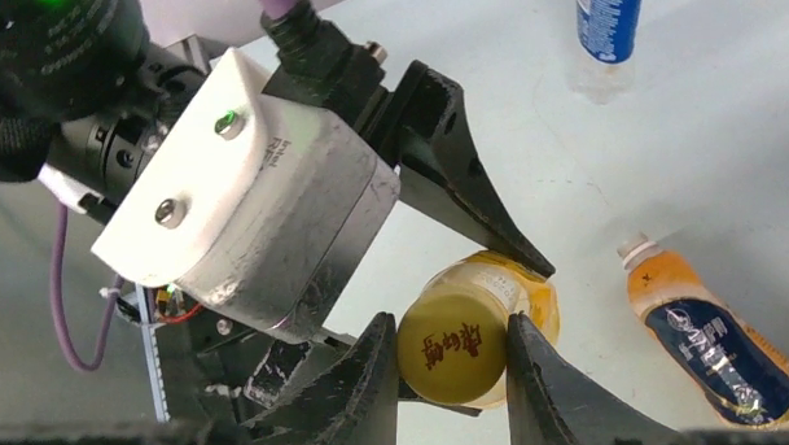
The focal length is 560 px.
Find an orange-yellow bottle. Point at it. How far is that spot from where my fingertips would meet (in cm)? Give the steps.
Where the fingertips would meet: at (453, 325), depth ~ 14.9 cm
Orange-yellow bottle: at (759, 396), depth ~ 37.2 cm
Ahead = object depth - fingertip depth = 37.2 - 14.9 = 22.3 cm
Right of the fingertips ~ 20.4 cm
Down from the fingertips ~ 7.5 cm
Distance = sqrt(ahead**2 + right**2 + down**2) = sqrt(22.3**2 + 20.4**2 + 7.5**2) = 31.1 cm
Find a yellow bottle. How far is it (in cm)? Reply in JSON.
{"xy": [450, 309], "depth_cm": 13.4}
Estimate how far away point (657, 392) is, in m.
0.434
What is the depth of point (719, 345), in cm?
38.6
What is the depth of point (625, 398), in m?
0.436
